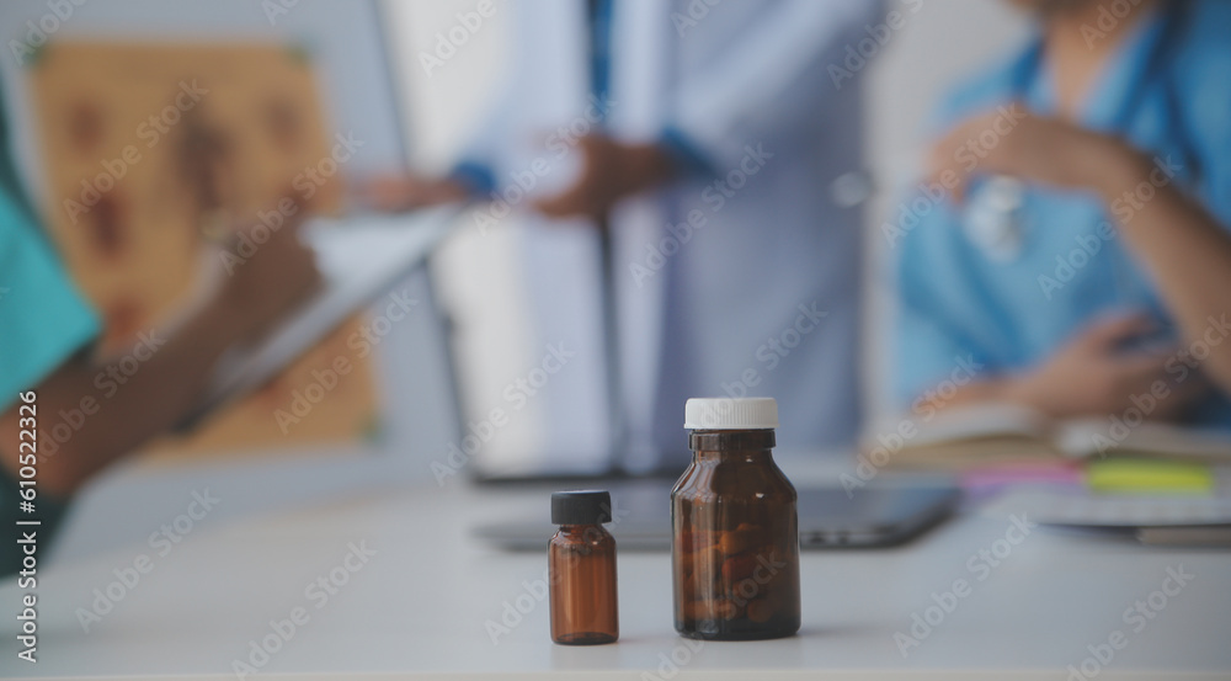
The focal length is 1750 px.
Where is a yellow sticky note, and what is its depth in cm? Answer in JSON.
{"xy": [1149, 475], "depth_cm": 96.4}
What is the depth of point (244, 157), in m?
1.303
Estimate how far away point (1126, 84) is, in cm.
141.5
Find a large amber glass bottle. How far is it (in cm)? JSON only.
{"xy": [735, 526], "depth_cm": 65.7}
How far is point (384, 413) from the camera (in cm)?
142.6
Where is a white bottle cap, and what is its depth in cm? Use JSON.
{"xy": [730, 414], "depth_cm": 65.8}
